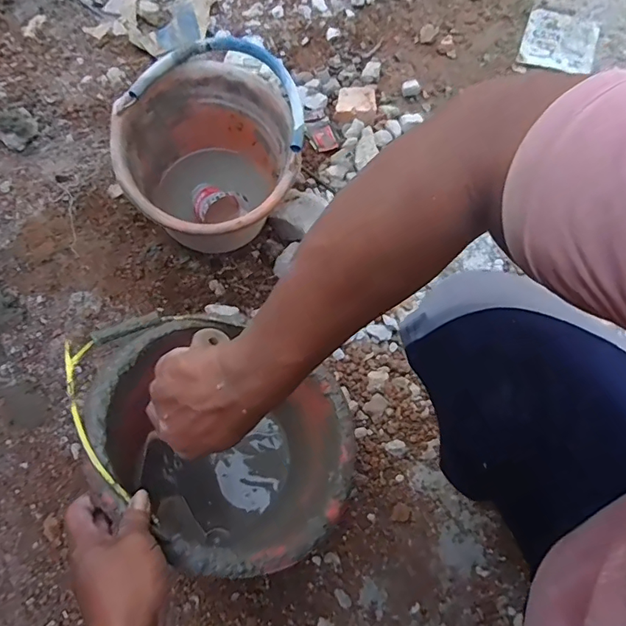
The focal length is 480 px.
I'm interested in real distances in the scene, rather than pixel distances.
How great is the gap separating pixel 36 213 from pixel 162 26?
51.8 centimetres

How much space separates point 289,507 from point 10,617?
0.387m

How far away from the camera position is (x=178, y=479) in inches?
24.69

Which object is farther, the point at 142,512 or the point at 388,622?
the point at 388,622

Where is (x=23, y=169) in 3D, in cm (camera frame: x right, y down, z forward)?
(-54.6, -27.2, 89.7)

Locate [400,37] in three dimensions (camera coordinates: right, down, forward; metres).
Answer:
(0.200, -0.629, 1.086)

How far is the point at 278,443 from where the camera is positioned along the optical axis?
0.671 m

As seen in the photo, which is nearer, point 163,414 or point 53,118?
point 163,414

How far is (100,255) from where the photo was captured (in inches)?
31.56

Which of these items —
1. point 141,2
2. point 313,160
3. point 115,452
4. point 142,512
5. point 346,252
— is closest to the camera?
point 346,252

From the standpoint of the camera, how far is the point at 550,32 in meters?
1.076

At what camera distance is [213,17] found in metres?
1.102

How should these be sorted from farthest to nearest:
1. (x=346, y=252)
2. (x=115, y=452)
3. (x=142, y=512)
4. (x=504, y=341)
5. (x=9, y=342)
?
(x=9, y=342) → (x=115, y=452) → (x=142, y=512) → (x=504, y=341) → (x=346, y=252)

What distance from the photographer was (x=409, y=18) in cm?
111.0

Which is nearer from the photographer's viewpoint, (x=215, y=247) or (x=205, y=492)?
(x=205, y=492)

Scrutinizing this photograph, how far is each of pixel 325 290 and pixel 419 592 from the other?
53.7 cm

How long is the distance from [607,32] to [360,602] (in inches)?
50.13

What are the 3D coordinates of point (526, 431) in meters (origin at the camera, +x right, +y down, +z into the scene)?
(0.171, 0.095, 0.381)

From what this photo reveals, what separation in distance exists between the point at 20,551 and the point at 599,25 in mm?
1510

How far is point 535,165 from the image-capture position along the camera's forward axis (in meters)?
0.222

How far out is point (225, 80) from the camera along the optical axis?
29.25 inches

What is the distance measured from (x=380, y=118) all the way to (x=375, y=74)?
0.131m

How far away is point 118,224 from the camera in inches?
32.76
